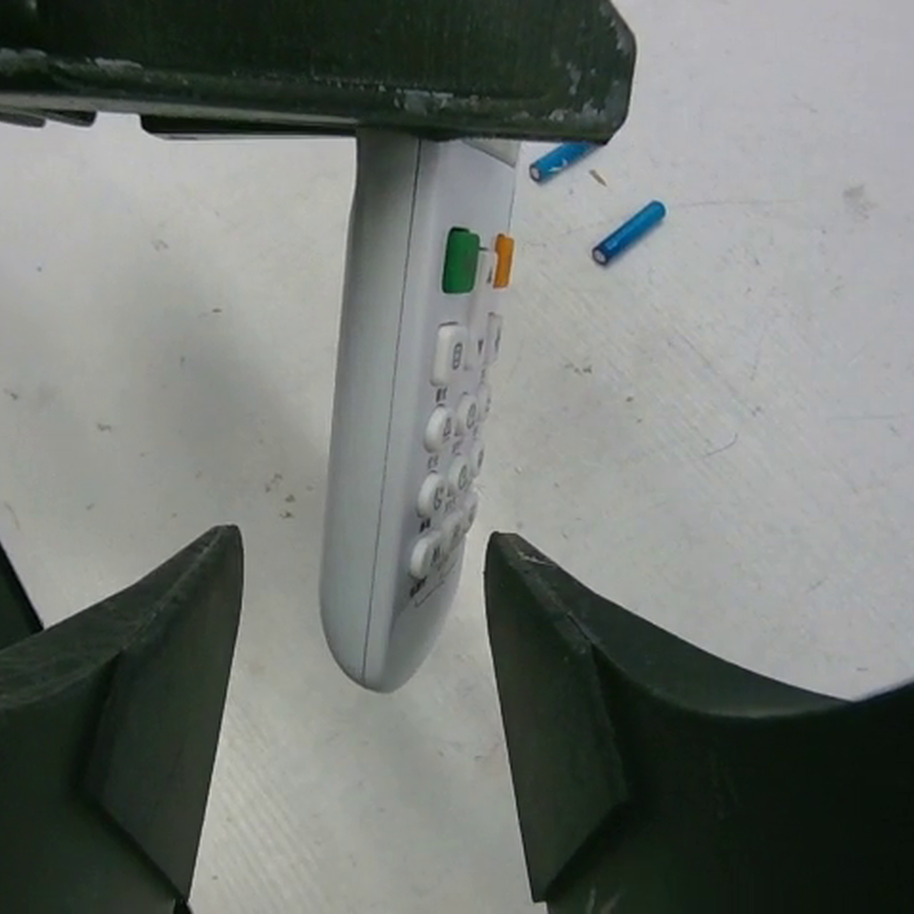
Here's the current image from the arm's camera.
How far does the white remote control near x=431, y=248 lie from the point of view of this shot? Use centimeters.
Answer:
10.6 centimeters
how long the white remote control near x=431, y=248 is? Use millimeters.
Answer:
87 millimeters
